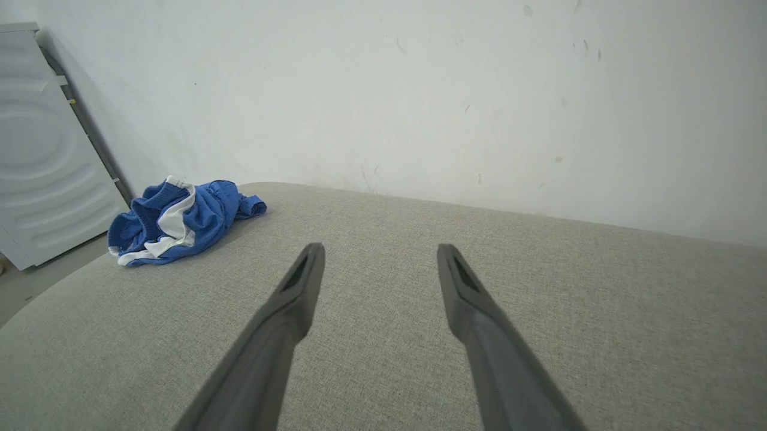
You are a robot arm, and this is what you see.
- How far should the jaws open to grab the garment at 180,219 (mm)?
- Best guess: 97 millimeters.
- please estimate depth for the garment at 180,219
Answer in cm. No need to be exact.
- The depth is 37 centimeters.
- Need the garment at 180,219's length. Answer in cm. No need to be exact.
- Maybe 19 centimeters.
